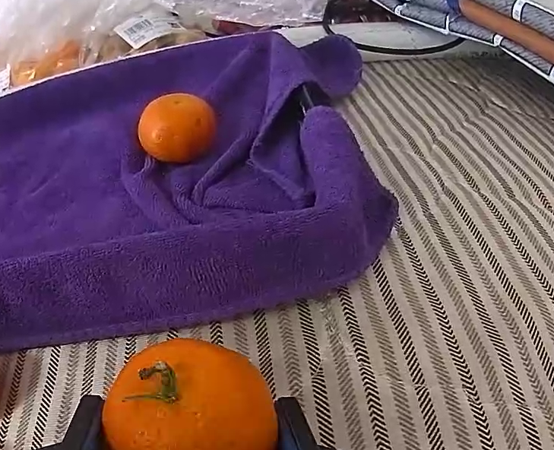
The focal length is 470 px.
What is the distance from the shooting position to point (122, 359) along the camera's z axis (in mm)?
154

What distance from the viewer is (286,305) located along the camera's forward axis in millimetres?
167

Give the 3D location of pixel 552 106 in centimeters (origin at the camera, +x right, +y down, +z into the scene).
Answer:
(19.0, -8.6, 27.4)

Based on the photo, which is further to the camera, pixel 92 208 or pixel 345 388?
pixel 92 208

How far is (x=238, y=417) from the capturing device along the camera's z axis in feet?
0.308

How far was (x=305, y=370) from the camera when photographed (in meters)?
0.144

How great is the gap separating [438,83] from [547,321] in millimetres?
205

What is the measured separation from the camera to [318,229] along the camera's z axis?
0.485ft

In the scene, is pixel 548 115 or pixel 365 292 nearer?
pixel 365 292

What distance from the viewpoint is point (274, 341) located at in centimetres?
15.5

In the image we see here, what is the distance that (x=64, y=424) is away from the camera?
13.4 cm

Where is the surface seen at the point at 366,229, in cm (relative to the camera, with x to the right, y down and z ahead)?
(3.2, 0.1, 16.3)

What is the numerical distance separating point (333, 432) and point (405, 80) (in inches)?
10.10

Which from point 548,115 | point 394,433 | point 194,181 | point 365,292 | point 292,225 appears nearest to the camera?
point 394,433

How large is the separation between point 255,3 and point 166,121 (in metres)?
0.151

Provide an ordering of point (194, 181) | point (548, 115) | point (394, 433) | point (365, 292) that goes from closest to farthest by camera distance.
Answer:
point (394, 433) → point (365, 292) → point (194, 181) → point (548, 115)

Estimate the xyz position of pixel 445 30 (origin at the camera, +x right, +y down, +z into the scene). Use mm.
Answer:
(123, -138, 296)

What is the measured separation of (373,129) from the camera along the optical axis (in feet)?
0.853

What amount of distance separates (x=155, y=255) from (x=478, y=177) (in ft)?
0.524

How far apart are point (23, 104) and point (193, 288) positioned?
0.245 metres

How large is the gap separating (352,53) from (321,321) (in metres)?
0.197

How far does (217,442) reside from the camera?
90 millimetres

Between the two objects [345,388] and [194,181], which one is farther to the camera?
[194,181]
